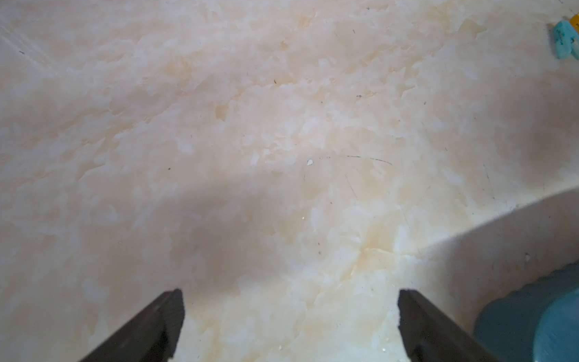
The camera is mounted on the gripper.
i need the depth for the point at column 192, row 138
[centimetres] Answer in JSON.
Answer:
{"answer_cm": 23.6}
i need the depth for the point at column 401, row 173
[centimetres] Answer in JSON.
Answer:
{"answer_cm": 23.7}
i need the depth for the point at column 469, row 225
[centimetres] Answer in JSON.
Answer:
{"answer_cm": 22.5}
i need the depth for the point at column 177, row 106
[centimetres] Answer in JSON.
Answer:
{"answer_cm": 24.6}
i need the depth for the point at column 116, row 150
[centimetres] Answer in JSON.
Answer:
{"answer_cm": 22.8}
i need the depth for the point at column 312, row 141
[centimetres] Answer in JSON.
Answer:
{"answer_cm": 24.3}
